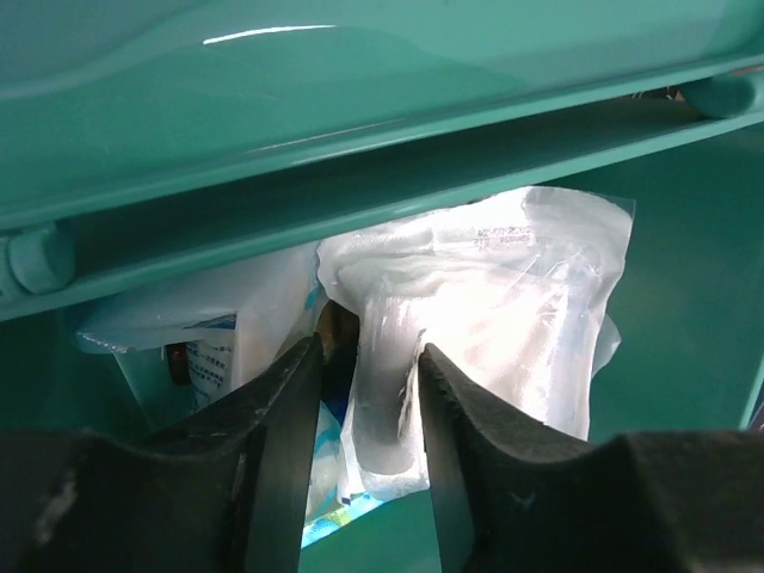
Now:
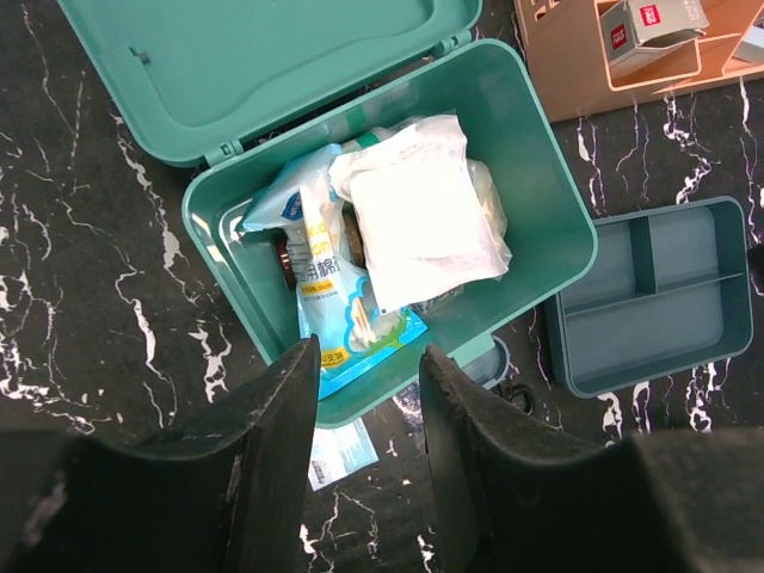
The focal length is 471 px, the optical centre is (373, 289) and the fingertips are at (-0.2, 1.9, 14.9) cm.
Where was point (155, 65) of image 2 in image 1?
out of view
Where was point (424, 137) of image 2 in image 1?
[536, 222]
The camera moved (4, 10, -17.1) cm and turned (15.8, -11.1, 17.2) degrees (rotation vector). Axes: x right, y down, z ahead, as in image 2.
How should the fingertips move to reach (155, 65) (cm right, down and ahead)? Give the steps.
Match in image 1: out of view, so can't triangulate
Estimated depth ≈ 26.0 cm
Right of the camera ≈ -12.2 cm
Down from the camera ≈ -12.6 cm
From the fingertips = (right, down, depth) - fingertips = (-12.2, -12.6, 26.0) - (-0.2, 1.9, 14.9) = (-12.0, -14.5, 11.1) cm
If I closed now, would that point be between the fingertips? no
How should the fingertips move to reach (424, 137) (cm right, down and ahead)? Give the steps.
Match in image 1: (536, 222)
Lens distortion: small
Corrected for the turn = (536, 222) rotated by (-15.8, 11.1, -17.2) degrees = (632, 288)
Disparity in x = 632 - 424 = 208 px
Pixels from centre = 632 - 373 = 259 px
Depth = (focal length × move right - pixels from centre × move ahead) / disparity = (471 × 4 - 259 × (-17.1)) / 208 = (1884 - (-4428.9)) / 208 = 6312.9 / 208 = 30.4 cm
Right of the camera = (x - centre x) × depth / focal length = (424 - 373) × 30.4 / 471 = 3.3 cm
Down from the camera = (y - centre y) × depth / focal length = (137 - 289) × 30.4 / 471 = -9.8 cm
From the fingertips = (right, down, depth) - fingertips = (3.3, -9.8, 30.4) - (-0.2, 1.9, 14.9) = (3.5, -11.7, 15.5) cm
If I closed now, would that point be between the fingertips? no
